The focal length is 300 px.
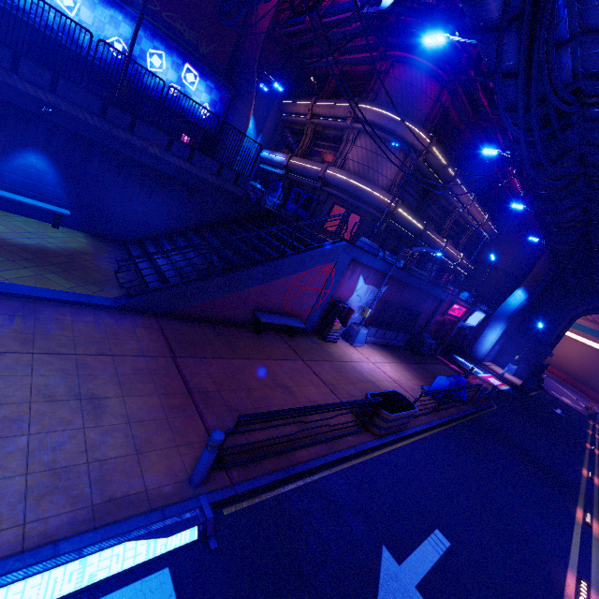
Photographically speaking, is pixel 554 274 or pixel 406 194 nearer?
pixel 406 194

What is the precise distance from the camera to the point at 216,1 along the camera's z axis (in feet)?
56.6

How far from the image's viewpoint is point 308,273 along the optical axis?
12.7m

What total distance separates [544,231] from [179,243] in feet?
67.0

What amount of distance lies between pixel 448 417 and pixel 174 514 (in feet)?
39.5

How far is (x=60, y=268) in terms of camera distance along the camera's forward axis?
365 inches

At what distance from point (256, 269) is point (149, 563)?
8412 mm

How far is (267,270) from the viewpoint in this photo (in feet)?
37.0

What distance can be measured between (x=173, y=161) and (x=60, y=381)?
1109 cm

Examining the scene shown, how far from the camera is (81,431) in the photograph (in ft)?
16.4

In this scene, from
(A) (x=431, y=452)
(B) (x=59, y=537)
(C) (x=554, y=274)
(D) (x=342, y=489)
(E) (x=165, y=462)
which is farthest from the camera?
(C) (x=554, y=274)

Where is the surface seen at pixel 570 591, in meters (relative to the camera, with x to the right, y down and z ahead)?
(6.40, 6.91, 7.07)

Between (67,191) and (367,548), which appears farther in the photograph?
(67,191)

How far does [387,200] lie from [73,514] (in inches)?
873

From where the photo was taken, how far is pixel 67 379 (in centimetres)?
580

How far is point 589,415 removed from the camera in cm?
3156

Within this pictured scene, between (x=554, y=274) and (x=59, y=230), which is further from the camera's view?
(x=554, y=274)

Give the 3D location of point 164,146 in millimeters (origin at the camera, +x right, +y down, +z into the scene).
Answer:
(-5916, -6694, 13102)

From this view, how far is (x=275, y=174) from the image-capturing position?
1107 inches

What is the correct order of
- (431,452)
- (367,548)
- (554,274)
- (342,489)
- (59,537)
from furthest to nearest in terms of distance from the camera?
(554,274)
(431,452)
(342,489)
(367,548)
(59,537)

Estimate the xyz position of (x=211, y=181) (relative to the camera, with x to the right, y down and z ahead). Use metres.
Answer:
(-4.35, -5.88, 14.88)

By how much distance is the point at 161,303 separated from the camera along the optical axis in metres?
9.49

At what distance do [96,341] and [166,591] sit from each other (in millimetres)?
5356
